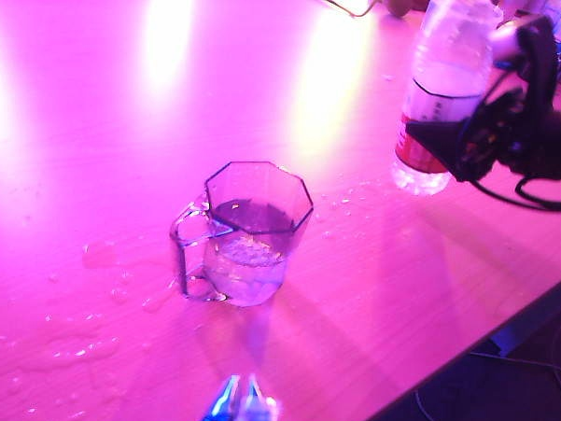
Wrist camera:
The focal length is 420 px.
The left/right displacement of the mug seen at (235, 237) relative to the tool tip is 2.6 centimeters left.
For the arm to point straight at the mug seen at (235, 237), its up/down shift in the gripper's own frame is 7.1 centimeters down.
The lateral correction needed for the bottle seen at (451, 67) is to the right.
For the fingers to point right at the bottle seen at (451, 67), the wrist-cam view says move up.
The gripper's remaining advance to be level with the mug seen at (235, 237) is 18.8 centimeters.
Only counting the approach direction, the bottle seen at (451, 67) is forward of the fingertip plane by 34.6 centimeters.
